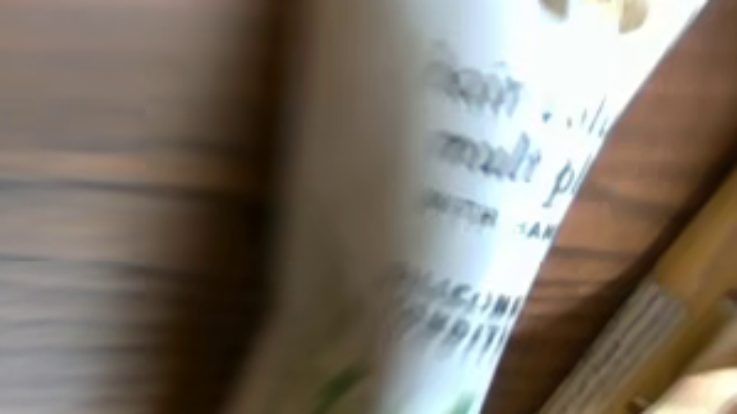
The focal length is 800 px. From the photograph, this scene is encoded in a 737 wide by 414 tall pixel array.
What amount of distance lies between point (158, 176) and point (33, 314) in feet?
0.094

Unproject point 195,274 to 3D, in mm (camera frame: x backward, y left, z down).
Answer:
(-125, 27, 11)

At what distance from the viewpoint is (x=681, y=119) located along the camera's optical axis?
158mm

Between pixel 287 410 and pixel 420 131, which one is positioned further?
pixel 287 410

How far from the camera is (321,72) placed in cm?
11.4

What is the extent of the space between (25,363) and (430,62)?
0.075m

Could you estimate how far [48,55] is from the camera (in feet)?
0.328

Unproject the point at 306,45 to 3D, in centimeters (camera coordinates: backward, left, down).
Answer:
(-11.4, 0.9, -2.3)

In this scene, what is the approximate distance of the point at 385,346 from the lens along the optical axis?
121 mm

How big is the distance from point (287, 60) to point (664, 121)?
7.9 cm

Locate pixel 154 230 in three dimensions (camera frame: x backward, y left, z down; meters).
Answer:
(-0.118, 0.032, 0.004)

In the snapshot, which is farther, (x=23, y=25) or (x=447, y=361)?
(x=447, y=361)

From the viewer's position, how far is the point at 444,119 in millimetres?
109

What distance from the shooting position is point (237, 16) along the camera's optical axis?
10.8 cm

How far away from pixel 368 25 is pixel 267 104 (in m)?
0.019

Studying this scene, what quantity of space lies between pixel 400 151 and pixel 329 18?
21 millimetres

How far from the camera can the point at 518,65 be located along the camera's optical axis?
107 mm

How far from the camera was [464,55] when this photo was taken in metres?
0.106

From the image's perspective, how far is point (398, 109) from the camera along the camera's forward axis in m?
0.110

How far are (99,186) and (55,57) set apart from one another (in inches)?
0.76
